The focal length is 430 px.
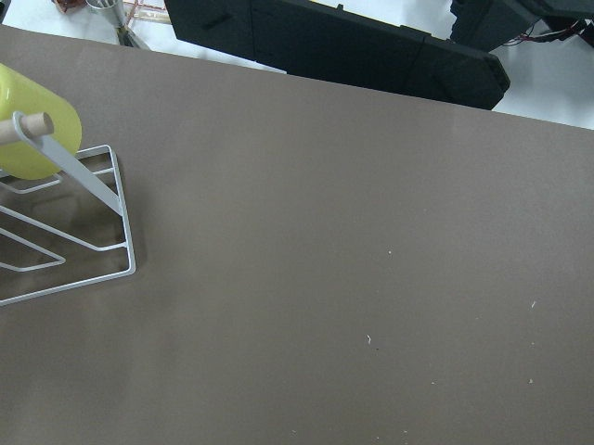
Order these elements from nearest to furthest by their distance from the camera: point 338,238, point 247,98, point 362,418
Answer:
point 362,418 → point 338,238 → point 247,98

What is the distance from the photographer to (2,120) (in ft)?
0.835

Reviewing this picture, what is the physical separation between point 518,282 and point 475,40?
1.057ft

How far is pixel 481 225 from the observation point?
437 mm

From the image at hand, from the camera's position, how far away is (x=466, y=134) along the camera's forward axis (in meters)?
0.462

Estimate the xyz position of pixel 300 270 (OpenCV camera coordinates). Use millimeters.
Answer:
(3, 44, 417)

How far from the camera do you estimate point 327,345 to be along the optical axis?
0.400 meters

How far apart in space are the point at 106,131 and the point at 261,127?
0.159 metres

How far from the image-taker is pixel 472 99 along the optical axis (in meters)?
0.488

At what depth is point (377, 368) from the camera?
39.7 centimetres

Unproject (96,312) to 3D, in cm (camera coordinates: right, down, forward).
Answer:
(-18.5, 8.1, 39.8)

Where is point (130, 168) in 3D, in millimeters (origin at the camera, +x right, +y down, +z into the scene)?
(-168, -57, 435)

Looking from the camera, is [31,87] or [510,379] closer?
[31,87]

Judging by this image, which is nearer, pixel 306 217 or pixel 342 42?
pixel 306 217

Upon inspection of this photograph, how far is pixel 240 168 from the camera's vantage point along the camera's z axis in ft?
1.446

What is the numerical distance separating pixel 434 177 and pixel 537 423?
0.817 feet

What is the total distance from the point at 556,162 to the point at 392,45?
21.4 centimetres

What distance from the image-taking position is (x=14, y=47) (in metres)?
0.461

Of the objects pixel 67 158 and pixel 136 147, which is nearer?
pixel 67 158

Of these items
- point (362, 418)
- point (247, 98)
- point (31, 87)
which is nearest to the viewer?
point (31, 87)

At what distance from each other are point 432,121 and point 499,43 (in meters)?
0.164

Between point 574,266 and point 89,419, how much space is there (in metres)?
0.478

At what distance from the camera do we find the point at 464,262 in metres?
0.426
